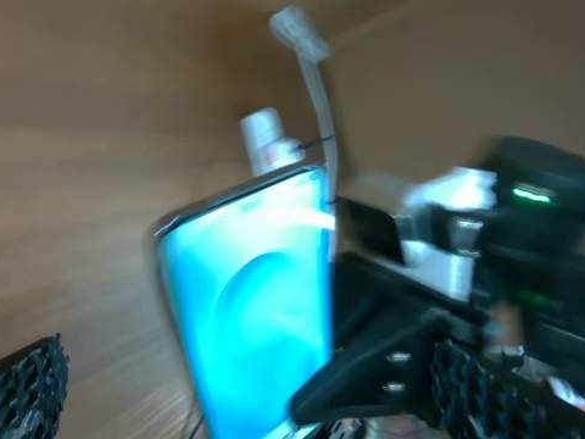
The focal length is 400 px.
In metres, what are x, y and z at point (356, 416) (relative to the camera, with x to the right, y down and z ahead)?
(0.034, 0.106, 0.215)

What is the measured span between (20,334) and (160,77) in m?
0.34

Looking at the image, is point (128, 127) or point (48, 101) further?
point (128, 127)

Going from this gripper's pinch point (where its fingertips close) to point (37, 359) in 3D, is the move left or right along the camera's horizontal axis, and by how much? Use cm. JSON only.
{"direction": "left", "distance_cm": 4.5}

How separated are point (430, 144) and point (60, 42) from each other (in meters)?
0.74

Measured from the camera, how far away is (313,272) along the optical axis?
17.1 cm

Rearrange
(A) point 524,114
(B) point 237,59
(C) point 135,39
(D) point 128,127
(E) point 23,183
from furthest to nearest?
(A) point 524,114, (B) point 237,59, (C) point 135,39, (D) point 128,127, (E) point 23,183

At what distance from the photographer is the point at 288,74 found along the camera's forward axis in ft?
2.58

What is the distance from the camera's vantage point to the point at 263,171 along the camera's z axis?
2.050 ft

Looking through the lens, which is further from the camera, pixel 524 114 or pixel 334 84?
pixel 334 84

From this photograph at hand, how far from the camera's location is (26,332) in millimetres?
301

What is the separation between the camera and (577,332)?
0.804 ft

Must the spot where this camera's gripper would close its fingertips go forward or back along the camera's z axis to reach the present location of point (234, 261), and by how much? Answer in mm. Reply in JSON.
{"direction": "forward", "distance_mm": 46}

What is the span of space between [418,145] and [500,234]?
2.296ft

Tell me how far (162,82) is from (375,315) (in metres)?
0.41

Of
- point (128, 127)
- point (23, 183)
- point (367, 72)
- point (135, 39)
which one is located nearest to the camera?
point (23, 183)

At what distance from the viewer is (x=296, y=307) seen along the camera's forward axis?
0.569 feet

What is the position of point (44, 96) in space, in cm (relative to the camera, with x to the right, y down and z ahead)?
(-23.4, -11.6, 35.2)

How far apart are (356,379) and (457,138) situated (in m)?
0.77

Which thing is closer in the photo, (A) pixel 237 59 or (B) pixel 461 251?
(B) pixel 461 251

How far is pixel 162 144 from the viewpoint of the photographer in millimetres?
468

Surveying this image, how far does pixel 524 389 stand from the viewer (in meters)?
0.07

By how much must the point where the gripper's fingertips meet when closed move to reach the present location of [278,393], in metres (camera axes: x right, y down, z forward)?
(0.002, 0.048, 0.093)

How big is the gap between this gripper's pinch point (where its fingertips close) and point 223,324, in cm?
5.7

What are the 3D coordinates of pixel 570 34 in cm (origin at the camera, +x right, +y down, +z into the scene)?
(49.8, -33.2, 75.1)

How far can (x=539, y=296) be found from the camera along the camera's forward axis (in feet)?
0.83

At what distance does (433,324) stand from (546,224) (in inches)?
3.61
